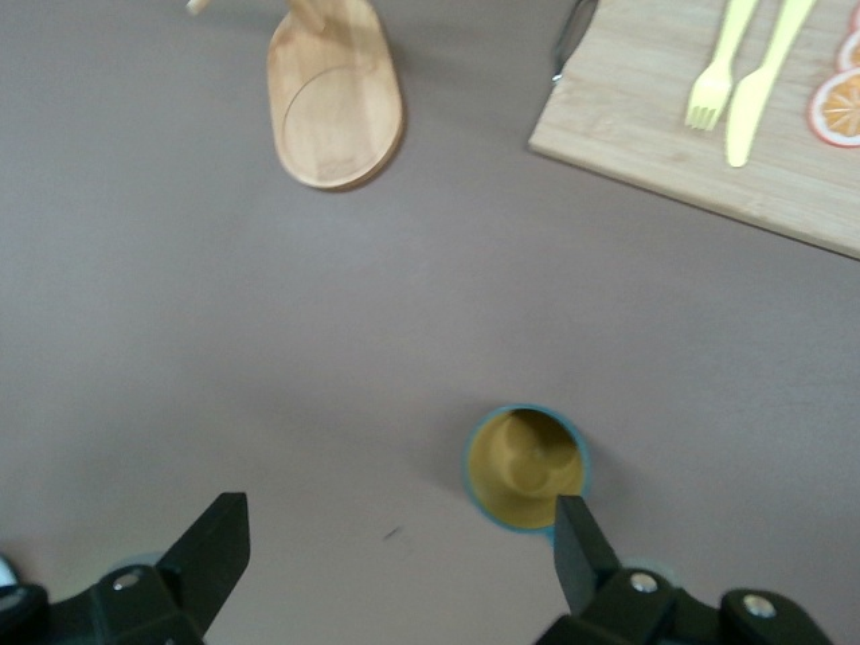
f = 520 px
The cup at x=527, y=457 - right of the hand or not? yes
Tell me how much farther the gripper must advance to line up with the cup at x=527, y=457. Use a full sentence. Looking down the gripper's axis, the fingertips are behind the cup at x=527, y=457 by 25.6 centimeters.
